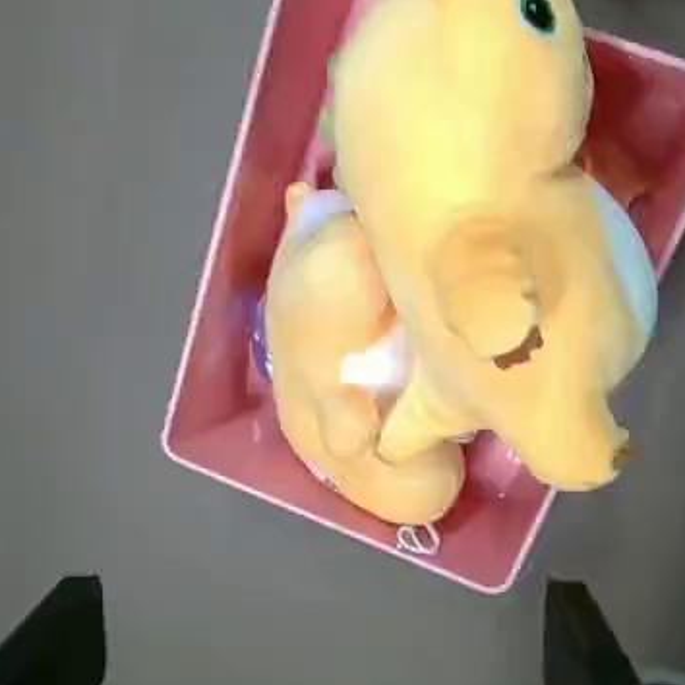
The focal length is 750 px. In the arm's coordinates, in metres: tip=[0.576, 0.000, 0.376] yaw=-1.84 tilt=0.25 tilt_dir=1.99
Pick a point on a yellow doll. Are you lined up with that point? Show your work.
Yellow doll: at (513, 268)
Where the gripper would land: (439, 342)
Error right in the image ≈ 0.032 m
Error up in the image ≈ 0.040 m
Image right, in the arm's axes = (cos(yaw), sin(yaw)) = (cos(-1.84), sin(-1.84)) = (-0.266, -0.964)
Image up, in the arm's axes = (-sin(yaw), cos(yaw)) = (0.964, -0.266)
Move = error right × image right + error up × image up = 0.032 × (-0.266, -0.964) + 0.040 × (0.964, -0.266) = (0.030, -0.041) m
Target = tip + move = (0.576, 0.000) + (0.030, -0.041) = (0.606, -0.041) m
Distance to move = √(0.030² + (-0.041)²) = 0.051 m
Lined up (within 0.02 m)? 0.051 ≥ 0.02, so no
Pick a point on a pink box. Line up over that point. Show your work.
Pink box: at (664, 119)
Where the gripper would land: (439, 342)
Error right in the image ≈ 0.113 m
Error up in the image ≈ 0.098 m
Image right, in the arm's axes = (cos(yaw), sin(yaw)) = (cos(-1.84), sin(-1.84)) = (-0.266, -0.964)
Image up, in the arm's axes = (-sin(yaw), cos(yaw)) = (0.964, -0.266)
Move = error right × image right + error up × image up = 0.113 × (-0.266, -0.964) + 0.098 × (0.964, -0.266) = (0.064, -0.135) m
Target = tip + move = (0.576, 0.000) + (0.064, -0.135) = (0.640, -0.135) m
Distance to move = √(0.064² + (-0.135)²) = 0.149 m
Already lined up (within 0.02 m)? 0.149 ≥ 0.02, so no
